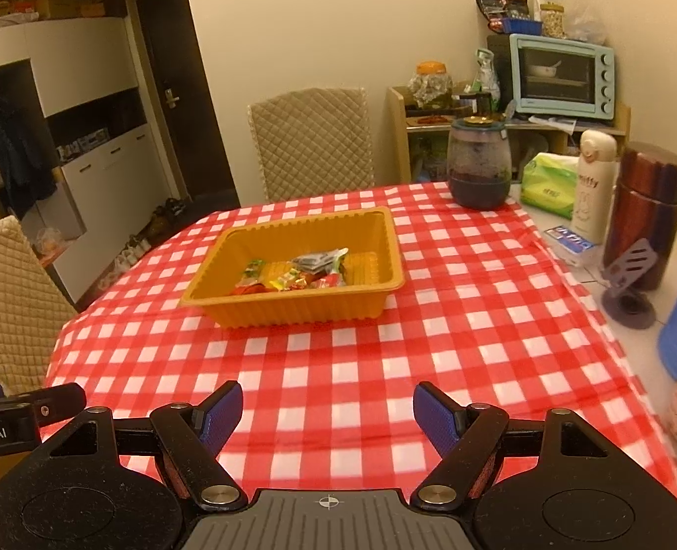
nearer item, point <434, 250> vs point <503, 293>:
Point <503, 293>
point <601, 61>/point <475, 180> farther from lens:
Point <601, 61>
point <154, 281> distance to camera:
62.4 centimeters
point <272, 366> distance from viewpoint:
41.0 centimeters
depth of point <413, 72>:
131.8 centimeters
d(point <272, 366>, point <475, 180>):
47.2 centimeters
